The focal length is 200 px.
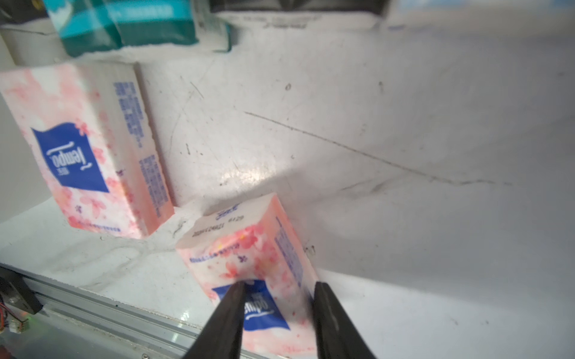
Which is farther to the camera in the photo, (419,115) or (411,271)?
(411,271)

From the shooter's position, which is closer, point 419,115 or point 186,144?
point 419,115

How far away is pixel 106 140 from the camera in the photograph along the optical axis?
0.264 feet

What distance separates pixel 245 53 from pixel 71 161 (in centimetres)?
8.8

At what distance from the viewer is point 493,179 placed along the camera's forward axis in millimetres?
69

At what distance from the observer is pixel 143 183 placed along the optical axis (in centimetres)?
9.6

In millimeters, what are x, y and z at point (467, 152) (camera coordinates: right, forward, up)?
(63, 68, 9)

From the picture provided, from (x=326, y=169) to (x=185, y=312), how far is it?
0.171 m

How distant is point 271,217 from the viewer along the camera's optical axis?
0.085 m

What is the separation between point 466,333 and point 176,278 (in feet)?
0.582

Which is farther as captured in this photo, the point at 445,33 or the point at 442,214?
the point at 442,214

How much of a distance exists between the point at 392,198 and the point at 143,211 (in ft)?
0.369

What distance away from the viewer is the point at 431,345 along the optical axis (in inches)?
4.17

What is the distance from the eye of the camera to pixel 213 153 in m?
0.098

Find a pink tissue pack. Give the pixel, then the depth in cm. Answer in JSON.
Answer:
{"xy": [246, 245], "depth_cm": 7.9}

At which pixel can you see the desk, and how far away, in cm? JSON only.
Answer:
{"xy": [404, 124], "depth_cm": 7.0}

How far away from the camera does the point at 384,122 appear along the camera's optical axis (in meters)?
0.072

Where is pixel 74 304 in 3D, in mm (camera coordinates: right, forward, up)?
(-249, 243, -141)

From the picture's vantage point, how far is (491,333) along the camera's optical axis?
93mm
